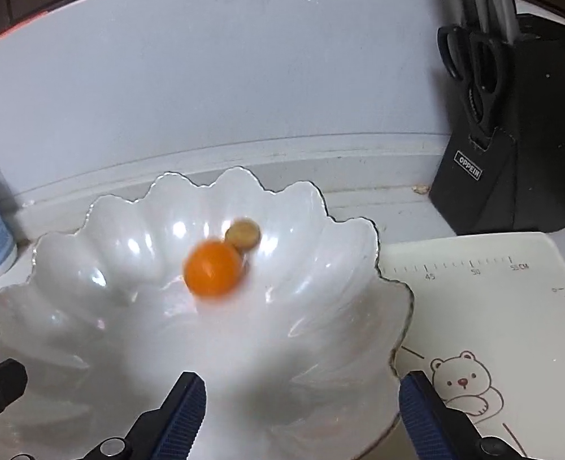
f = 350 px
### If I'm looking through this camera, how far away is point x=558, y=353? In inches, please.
8.1 inches

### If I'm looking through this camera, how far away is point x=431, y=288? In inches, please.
10.6 inches

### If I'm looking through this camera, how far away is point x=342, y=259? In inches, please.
9.1 inches

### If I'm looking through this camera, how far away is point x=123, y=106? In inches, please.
12.1 inches

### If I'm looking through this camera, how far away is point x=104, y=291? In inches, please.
10.5 inches

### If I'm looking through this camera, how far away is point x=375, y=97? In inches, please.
13.2 inches

